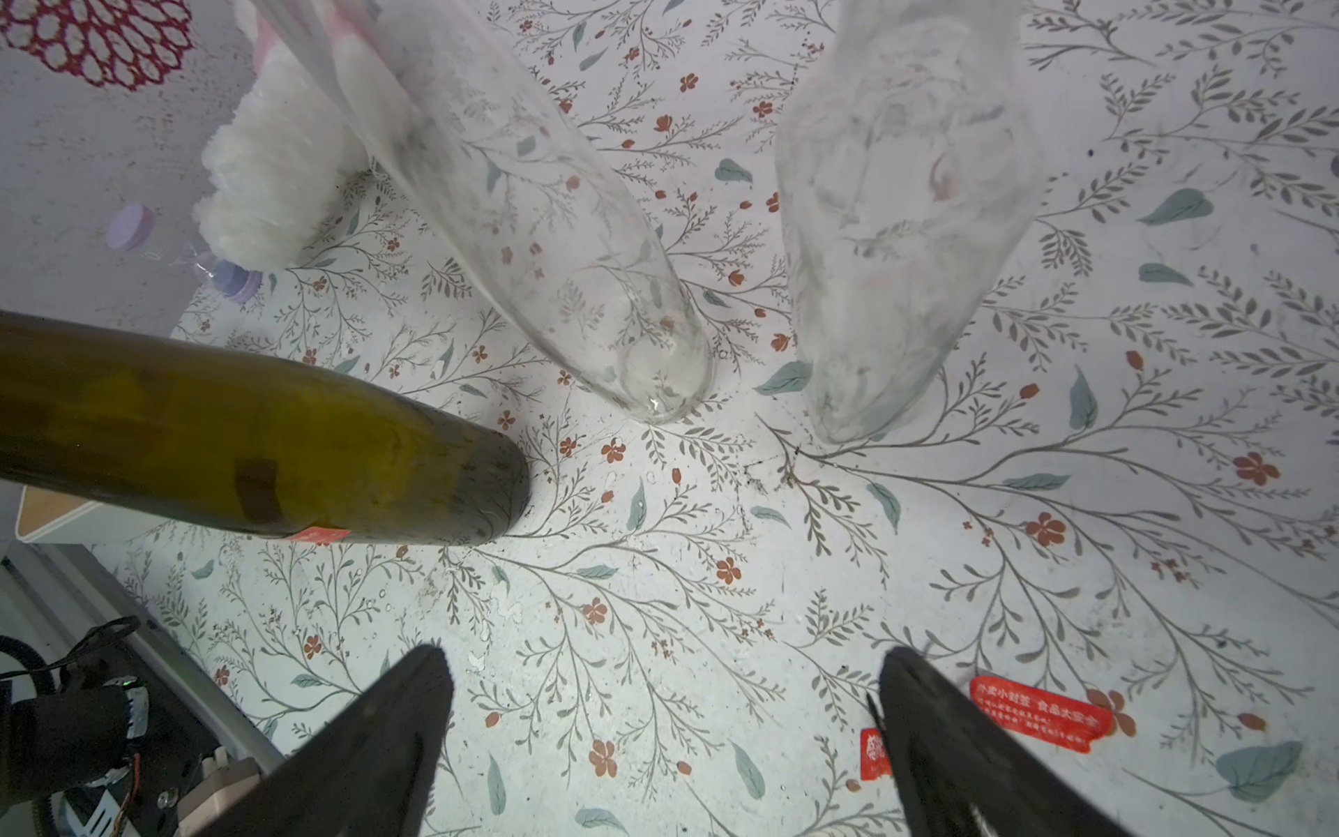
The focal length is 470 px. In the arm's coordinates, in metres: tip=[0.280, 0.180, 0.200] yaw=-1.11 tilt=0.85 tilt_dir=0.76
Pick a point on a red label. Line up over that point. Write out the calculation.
Red label: pixel (1057, 719)
Where the gripper would land: (773, 620)
Offset right in the image ≈ 0.127 m
Offset up in the image ≈ -0.036 m
Image right, in the arm's axes = (cos(yaw), sin(yaw)) = (cos(-1.11), sin(-1.11)) = (0.445, -0.896)
Image up, in the arm's axes = (-sin(yaw), cos(yaw)) = (0.896, 0.445)
Move = offset right × image right + offset up × image up = 0.127 × (0.445, -0.896) + (-0.036) × (0.896, 0.445) = (0.024, -0.130) m
Goal = tip + move = (0.280, 0.180) + (0.024, -0.130) = (0.304, 0.050) m
Distance to move = √(0.024² + (-0.130)²) = 0.132 m
Lined up before the move (within 0.02 m)? 0.132 ≥ 0.02, so no
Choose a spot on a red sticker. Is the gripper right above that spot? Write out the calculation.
Red sticker: pixel (872, 762)
Where the gripper would land: (773, 620)
Offset right in the image ≈ 0.044 m
Offset up in the image ≈ -0.059 m
Image right, in the arm's axes = (cos(yaw), sin(yaw)) = (cos(-1.11), sin(-1.11)) = (0.445, -0.896)
Image up, in the arm's axes = (-sin(yaw), cos(yaw)) = (0.896, 0.445)
Move = offset right × image right + offset up × image up = 0.044 × (0.445, -0.896) + (-0.059) × (0.896, 0.445) = (-0.033, -0.066) m
Goal = tip + move = (0.280, 0.180) + (-0.033, -0.066) = (0.247, 0.114) m
Distance to move = √((-0.033)² + (-0.066)²) = 0.074 m
Lined up (within 0.02 m)? 0.074 ≥ 0.02, so no
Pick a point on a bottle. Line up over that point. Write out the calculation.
Bottle: pixel (197, 434)
Where the gripper would land: (773, 620)
Offset right in the image ≈ -0.188 m
Offset up in the image ≈ 0.065 m
Image right, in the arm's axes = (cos(yaw), sin(yaw)) = (cos(-1.11), sin(-1.11)) = (0.445, -0.896)
Image up, in the arm's axes = (-sin(yaw), cos(yaw)) = (0.896, 0.445)
Move = offset right × image right + offset up × image up = -0.188 × (0.445, -0.896) + 0.065 × (0.896, 0.445) = (-0.025, 0.197) m
Goal = tip + move = (0.280, 0.180) + (-0.025, 0.197) = (0.255, 0.377) m
Distance to move = √((-0.025)² + 0.197²) = 0.199 m
Lined up before the move (within 0.02 m)? 0.199 ≥ 0.02, so no
